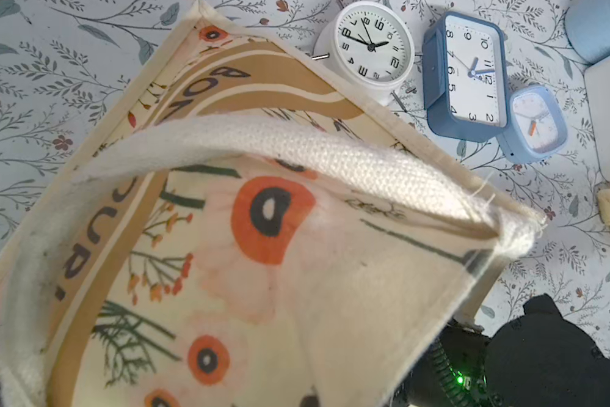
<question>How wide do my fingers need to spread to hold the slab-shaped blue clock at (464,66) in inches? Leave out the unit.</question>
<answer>4.2</answer>
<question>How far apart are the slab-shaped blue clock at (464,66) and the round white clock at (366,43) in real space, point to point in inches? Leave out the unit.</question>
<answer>5.2</answer>
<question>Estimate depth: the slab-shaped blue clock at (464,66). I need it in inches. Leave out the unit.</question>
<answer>19.7</answer>
